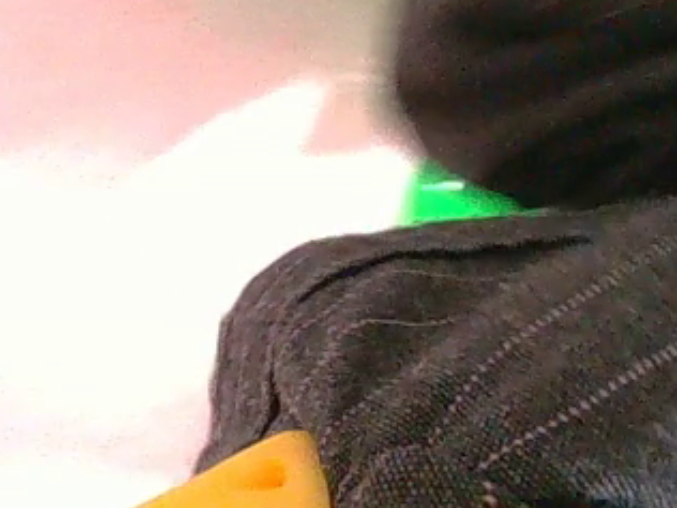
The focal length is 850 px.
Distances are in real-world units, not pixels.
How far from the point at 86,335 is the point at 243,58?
16.8 cm

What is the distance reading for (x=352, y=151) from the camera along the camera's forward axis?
0.432 metres

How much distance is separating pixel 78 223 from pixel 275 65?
0.359ft

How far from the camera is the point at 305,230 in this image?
1.516 ft

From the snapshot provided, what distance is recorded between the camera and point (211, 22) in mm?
322

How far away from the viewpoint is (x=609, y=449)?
0.234 feet

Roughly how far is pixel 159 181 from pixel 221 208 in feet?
0.148

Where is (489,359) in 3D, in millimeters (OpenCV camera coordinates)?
(14, 9, 79)

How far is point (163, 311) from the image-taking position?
1.465 ft

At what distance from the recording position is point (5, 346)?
0.398 metres

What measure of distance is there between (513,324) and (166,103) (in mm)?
281

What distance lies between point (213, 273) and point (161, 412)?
121 millimetres

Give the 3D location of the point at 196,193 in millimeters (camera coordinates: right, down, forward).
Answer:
(-66, -28, 392)

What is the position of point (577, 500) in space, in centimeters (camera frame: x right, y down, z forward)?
(1.9, 1.9, 6.9)

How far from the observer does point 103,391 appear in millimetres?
471

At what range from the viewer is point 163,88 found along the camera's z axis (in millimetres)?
334

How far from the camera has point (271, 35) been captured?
0.344 m

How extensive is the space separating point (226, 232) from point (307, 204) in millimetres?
48
